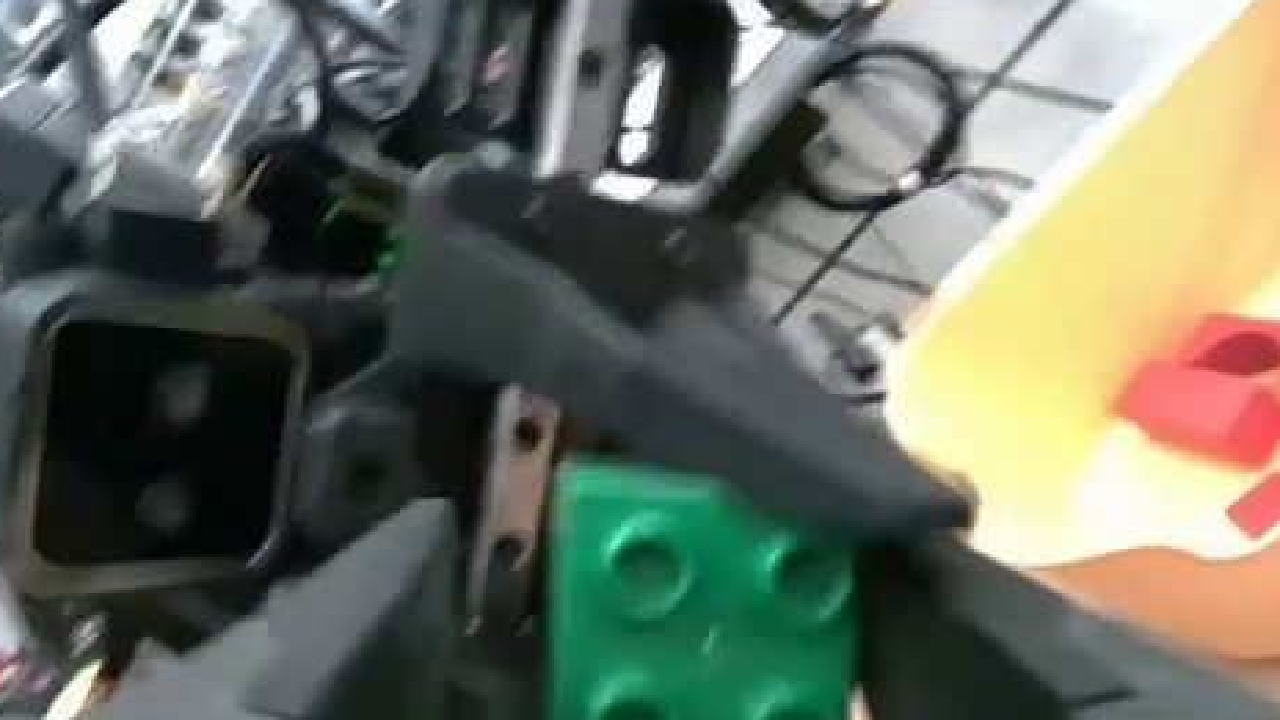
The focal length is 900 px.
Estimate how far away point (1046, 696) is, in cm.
6.4
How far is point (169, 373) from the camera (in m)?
0.145
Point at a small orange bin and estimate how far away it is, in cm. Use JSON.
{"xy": [1228, 205], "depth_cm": 42.4}
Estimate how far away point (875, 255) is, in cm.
187.2
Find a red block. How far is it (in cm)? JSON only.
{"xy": [1209, 412], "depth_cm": 39.6}
